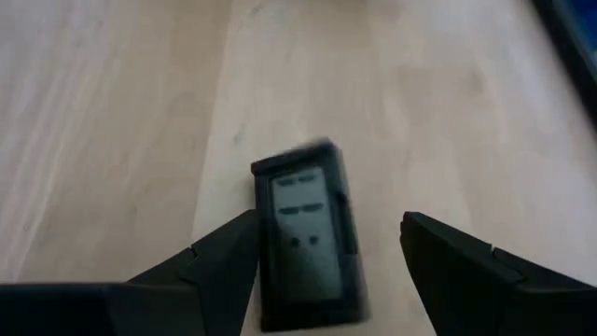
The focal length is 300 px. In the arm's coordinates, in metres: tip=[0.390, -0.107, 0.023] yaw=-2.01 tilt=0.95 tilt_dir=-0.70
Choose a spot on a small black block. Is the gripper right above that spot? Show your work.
Small black block: at (308, 232)
Going straight down, the gripper lands at: (329, 220)
Error right in the picture ≈ -0.006 m
Error up in the picture ≈ -0.004 m
Picture right, in the arm's axes = (cos(yaw), sin(yaw)) = (cos(-2.01), sin(-2.01)) = (-0.425, -0.905)
Picture up, in the arm's axes = (-sin(yaw), cos(yaw)) = (0.905, -0.425)
Move = error right · picture right + error up · picture up = -0.006 · (-0.425, -0.905) + (-0.004) · (0.905, -0.425) = (-0.001, 0.007) m
New position = tip + move = (0.390, -0.107) + (-0.001, 0.007) = (0.389, -0.100) m
Distance to move = √((-0.001)² + 0.007²) = 0.007 m
Lined up (within 0.02 m)? 0.007 < 0.02, so yes
